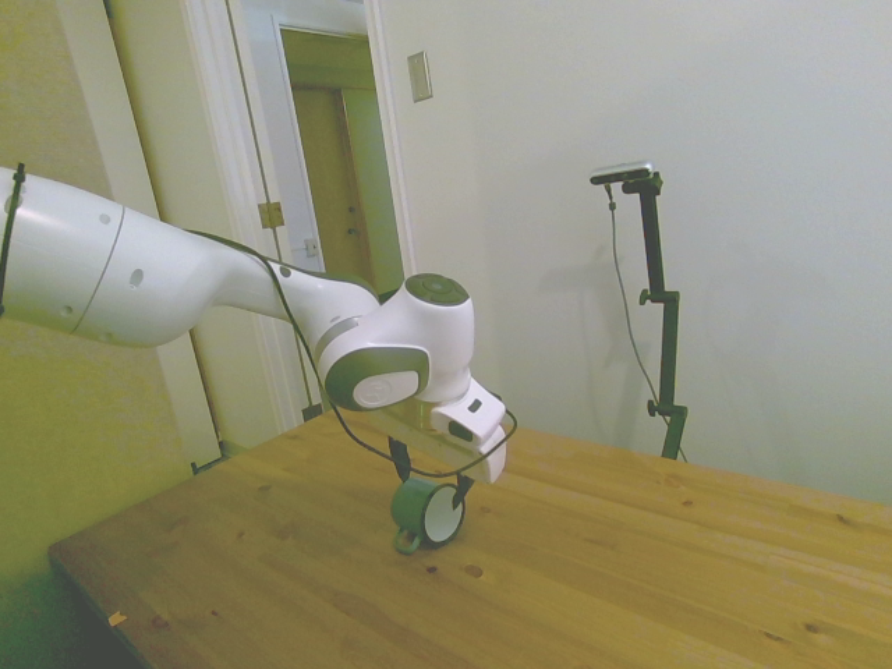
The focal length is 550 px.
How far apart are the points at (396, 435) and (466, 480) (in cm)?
10.9
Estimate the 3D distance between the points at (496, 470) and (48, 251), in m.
0.498
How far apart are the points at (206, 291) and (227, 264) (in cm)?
6.1
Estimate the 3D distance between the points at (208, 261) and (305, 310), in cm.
16.7
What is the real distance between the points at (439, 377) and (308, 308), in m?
0.167
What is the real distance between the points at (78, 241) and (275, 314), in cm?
23.8
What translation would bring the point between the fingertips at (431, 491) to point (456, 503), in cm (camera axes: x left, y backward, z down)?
-3.5, 3.8, 0.6
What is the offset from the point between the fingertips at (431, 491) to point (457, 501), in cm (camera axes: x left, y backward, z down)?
-3.7, 4.3, 0.1
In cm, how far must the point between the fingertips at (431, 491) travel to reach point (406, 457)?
6.5
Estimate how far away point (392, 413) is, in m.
0.721
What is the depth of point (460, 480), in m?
0.721
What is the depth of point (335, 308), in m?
0.599
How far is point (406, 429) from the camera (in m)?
0.718
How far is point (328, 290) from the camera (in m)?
0.621
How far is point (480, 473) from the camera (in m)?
0.679
